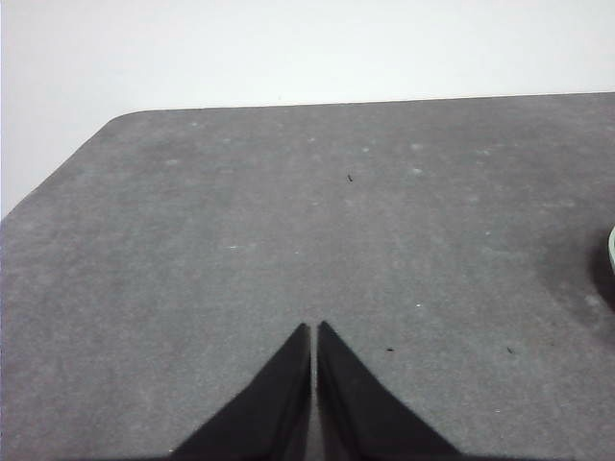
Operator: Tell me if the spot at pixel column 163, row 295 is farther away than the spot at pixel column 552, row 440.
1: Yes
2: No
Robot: 1
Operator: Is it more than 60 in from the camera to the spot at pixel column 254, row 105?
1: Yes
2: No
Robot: 2
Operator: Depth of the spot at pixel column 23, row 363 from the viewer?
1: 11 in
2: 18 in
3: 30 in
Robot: 1
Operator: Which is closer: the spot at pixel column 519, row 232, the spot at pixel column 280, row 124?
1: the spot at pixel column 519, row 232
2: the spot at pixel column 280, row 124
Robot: 1
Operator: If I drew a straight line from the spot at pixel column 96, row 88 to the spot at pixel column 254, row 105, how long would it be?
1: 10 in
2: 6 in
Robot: 1
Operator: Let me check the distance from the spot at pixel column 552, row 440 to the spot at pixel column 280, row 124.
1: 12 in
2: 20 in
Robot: 2
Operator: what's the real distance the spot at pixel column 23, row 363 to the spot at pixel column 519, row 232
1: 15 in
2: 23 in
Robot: 1
